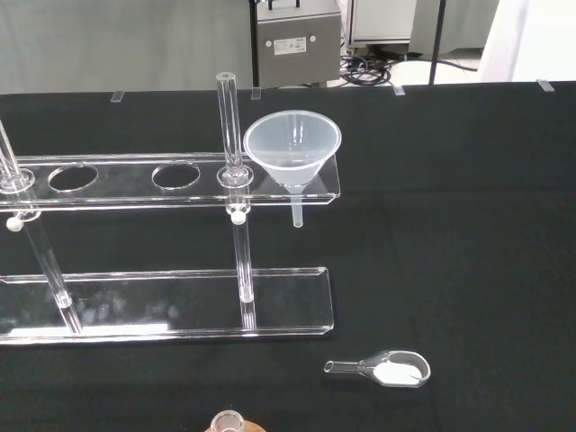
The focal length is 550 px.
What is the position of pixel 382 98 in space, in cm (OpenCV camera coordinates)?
(16.9, -22.0, 102.1)

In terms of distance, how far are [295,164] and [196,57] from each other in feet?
4.367

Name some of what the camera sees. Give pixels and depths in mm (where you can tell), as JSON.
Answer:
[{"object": "clear plastic funnel stand", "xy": [172, 310]}, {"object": "translucent conical funnel", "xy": [292, 148], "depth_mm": 534}]

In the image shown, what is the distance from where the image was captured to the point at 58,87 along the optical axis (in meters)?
1.738

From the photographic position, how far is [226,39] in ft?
5.660

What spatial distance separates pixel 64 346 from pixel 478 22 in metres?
1.986

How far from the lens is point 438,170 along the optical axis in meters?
0.848

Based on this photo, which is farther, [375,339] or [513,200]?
[513,200]

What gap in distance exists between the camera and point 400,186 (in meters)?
0.816

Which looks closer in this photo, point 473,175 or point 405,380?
point 405,380

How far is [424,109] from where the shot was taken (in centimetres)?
99.0

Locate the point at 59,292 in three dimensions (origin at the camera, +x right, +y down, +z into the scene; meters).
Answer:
(-0.249, 0.081, 0.597)

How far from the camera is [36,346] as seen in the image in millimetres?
598

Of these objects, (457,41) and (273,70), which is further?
(457,41)

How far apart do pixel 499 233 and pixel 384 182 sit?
0.178 metres

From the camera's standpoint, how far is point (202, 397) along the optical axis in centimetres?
55.1

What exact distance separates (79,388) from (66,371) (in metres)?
0.028

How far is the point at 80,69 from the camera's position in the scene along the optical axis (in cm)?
171.7
